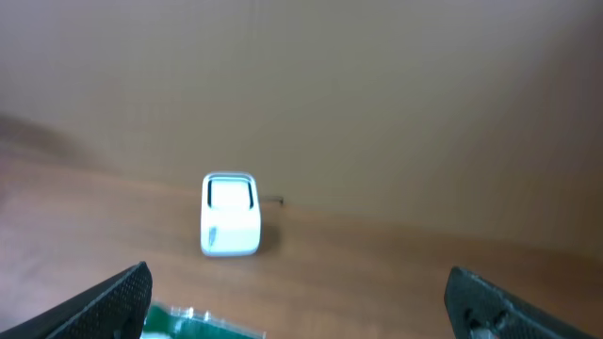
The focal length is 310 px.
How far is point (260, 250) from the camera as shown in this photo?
48.5 centimetres

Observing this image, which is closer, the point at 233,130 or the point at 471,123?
the point at 471,123

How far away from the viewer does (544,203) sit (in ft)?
1.871

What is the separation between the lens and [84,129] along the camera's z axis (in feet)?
2.206

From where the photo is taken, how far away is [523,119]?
0.533 meters

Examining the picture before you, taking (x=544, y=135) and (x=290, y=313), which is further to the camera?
(x=544, y=135)

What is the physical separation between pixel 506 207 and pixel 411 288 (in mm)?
297

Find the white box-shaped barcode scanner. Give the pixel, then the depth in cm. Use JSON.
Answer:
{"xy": [231, 216], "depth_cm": 45.7}

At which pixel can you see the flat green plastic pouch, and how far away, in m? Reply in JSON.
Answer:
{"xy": [203, 324], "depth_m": 0.335}

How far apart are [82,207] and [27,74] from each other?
356 millimetres

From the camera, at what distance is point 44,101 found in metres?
0.667

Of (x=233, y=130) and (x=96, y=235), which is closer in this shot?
(x=96, y=235)

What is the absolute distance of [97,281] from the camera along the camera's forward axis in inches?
14.97

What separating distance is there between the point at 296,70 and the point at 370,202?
300 millimetres

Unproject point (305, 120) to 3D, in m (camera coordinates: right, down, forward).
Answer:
(0.014, -0.094, 0.592)

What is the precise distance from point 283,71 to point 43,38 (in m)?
0.507

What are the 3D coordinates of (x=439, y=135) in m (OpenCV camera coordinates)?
(0.260, -0.062, 0.563)

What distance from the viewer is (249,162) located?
636mm

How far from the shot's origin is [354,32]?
0.532 m
